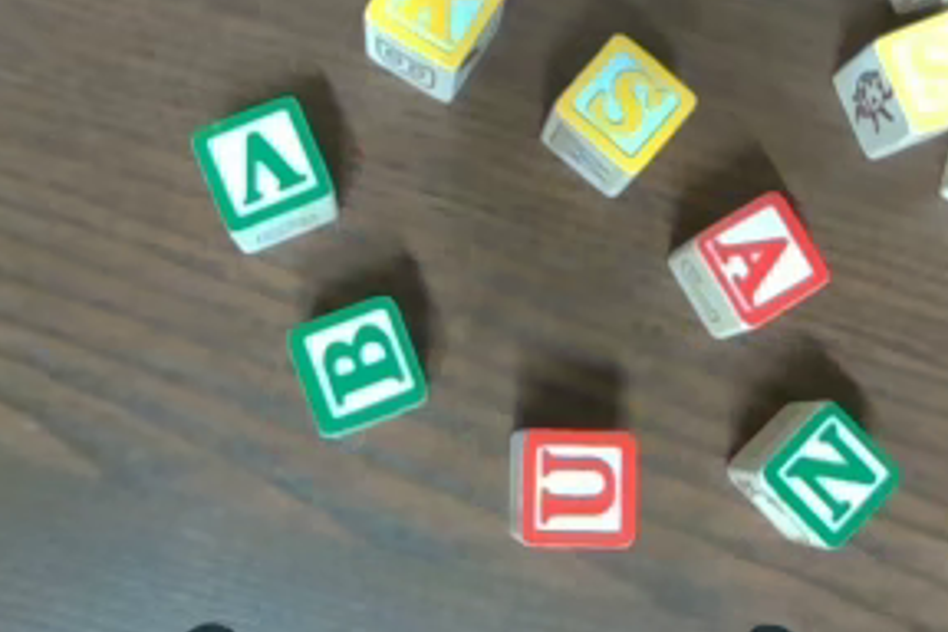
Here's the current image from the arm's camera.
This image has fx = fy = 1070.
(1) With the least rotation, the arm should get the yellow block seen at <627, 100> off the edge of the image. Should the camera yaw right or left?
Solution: left
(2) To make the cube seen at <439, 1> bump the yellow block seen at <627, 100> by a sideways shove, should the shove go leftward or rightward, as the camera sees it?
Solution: rightward
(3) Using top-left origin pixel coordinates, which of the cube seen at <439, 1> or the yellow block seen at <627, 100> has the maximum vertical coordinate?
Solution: the yellow block
